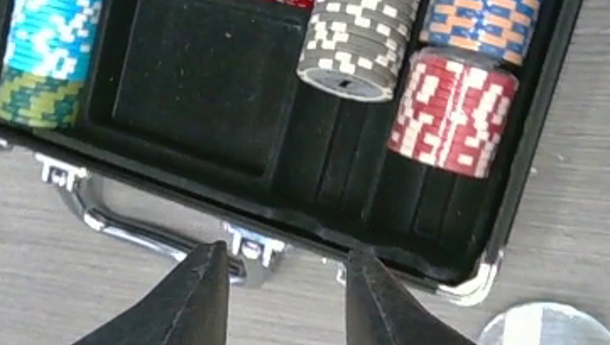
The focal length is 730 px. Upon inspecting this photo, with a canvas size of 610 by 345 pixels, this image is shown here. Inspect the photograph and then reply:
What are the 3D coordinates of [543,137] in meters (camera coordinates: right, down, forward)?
(0.096, -0.014, 0.295)

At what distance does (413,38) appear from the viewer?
0.939ft

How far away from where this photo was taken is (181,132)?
13.60 inches

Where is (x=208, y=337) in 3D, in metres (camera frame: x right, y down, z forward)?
(-0.016, 0.027, 0.119)

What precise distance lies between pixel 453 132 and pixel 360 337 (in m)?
0.160

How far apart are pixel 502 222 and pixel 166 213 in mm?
168

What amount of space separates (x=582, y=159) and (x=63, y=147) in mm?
229

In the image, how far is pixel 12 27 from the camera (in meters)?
0.330

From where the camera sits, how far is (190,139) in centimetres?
34.4

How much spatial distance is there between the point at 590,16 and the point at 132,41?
206mm

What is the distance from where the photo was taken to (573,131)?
0.291 metres

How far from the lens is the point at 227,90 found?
0.336 meters

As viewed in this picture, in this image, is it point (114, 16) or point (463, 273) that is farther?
point (114, 16)

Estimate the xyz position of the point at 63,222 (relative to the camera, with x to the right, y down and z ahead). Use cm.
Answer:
(-12.8, 2.6, 38.3)

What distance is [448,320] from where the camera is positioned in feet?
1.026

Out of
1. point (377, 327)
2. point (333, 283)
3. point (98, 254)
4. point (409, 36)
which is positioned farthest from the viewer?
point (98, 254)

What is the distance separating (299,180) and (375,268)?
0.623 ft

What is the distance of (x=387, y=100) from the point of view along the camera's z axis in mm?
298

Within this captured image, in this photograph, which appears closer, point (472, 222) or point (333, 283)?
point (472, 222)

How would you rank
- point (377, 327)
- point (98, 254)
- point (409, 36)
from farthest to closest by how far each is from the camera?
point (98, 254) > point (409, 36) > point (377, 327)

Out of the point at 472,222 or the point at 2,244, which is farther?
the point at 2,244

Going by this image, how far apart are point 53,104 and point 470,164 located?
0.189 metres

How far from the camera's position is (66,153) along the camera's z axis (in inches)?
13.37
